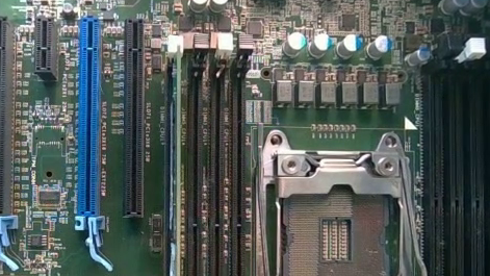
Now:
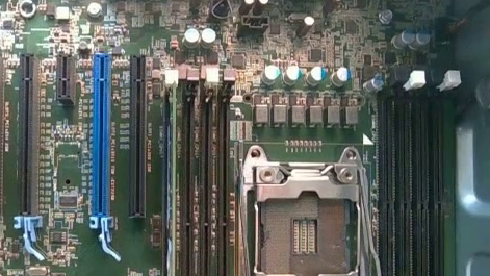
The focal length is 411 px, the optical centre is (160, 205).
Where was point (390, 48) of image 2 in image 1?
[437, 14]
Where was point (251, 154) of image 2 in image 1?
[270, 141]
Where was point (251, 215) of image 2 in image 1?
[271, 214]
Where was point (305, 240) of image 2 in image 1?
[336, 244]
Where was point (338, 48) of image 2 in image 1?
[375, 14]
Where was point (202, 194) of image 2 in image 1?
[212, 189]
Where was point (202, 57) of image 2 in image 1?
[211, 24]
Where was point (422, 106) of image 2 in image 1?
[477, 83]
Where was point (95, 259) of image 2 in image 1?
[81, 268]
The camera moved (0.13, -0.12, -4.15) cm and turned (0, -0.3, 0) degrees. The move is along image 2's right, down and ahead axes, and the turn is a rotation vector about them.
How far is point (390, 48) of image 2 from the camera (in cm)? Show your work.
Same point in image 1: (437, 14)
Lens distortion: small
Corrected for the turn = (437, 14) rotated by (0, 0.3, 0) degrees = (440, 13)
Shift in x = 440 - 390 = 50 px
Pixels from centre = 440 - 160 = 280 px
Depth = (focal length * move right - pixels from centre * move ahead) / shift = (411 * 0.13 - 280 * (-4.15)) / 50 = (53.43 - (-1162)) / 50 = 1215.43 / 50 = 24.3 cm
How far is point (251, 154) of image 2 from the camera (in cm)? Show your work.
Same point in image 1: (270, 141)
Lens distortion: small
Corrected for the turn = (270, 141) rotated by (0, 0.3, 0) degrees = (272, 141)
Shift in x = 272 - 251 = 21 px
Pixels from centre = 272 - 160 = 112 px
Depth = (focal length * move right - pixels from centre * move ahead) / shift = (411 * 0.13 - 112 * (-4.15)) / 21 = (53.43 - (-464.8)) / 21 = 518.23 / 21 = 24.7 cm
